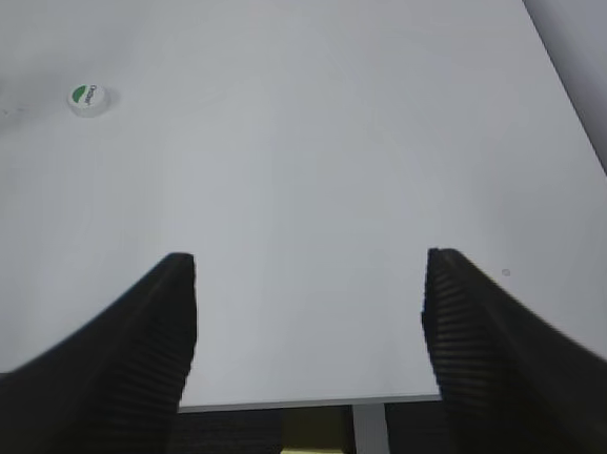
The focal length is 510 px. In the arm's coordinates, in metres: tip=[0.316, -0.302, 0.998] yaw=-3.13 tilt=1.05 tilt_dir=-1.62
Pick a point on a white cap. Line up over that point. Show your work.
White cap: pixel (88, 101)
Spot straight below the gripper: (272, 448)
Error right in the image ≈ -0.164 m
Error up in the image ≈ 0.269 m
Image right, in the arm's axes = (cos(yaw), sin(yaw)) = (cos(-3.13), sin(-3.13)) = (-1.000, -0.012)
Image up, in the arm's axes = (-sin(yaw), cos(yaw)) = (0.012, -1.000)
Move = error right × image right + error up × image up = -0.164 × (-1.000, -0.012) + 0.269 × (0.012, -1.000) = (0.167, -0.267) m
New position = tip + move = (0.316, -0.302) + (0.167, -0.267) = (0.483, -0.569) m
Length of the move = √(0.167² + (-0.267)²) = 0.315 m
Lined up already (within 0.02 m)? 0.315 ≥ 0.02, so no
